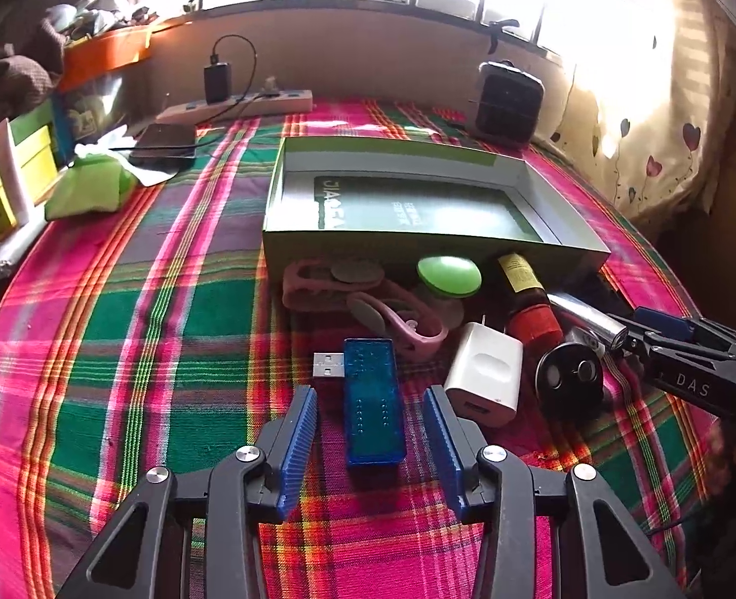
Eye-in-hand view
The camera is separated from the point at column 494, row 325 by 17 cm.
The camera is separated from the point at column 556, row 347 by 13 cm.
The camera is separated from the point at column 502, row 490 by 6 cm.
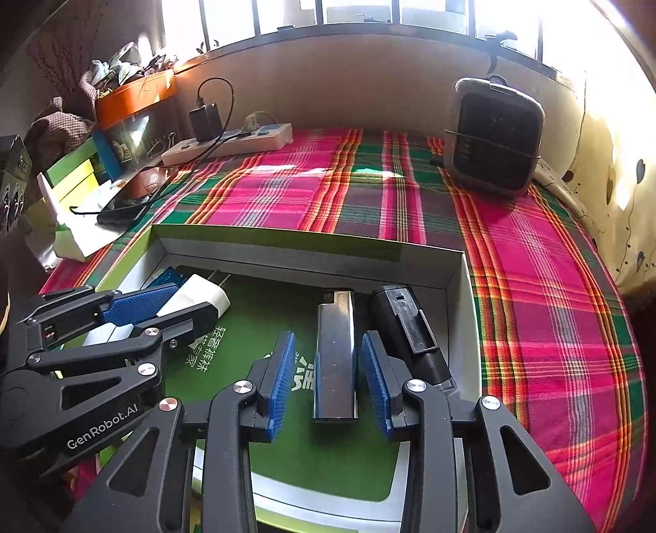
The camera is separated from the point at column 441, row 174 by 28 cm.
The camera is separated from the point at column 511, row 390 by 11 cm.
The camera is separated from the point at column 279, row 399 by 8 cm.
